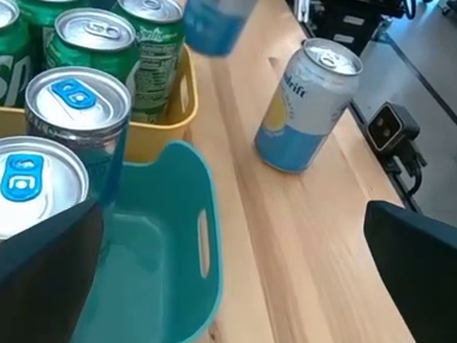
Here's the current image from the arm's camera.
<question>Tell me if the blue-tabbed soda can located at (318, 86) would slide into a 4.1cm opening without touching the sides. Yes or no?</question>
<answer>No.</answer>
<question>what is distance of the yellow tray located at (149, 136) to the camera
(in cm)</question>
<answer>29cm.</answer>
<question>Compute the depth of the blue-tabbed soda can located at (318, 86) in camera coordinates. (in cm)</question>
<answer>33cm.</answer>
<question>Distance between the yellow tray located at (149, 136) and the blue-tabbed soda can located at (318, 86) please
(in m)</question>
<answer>0.15m.</answer>
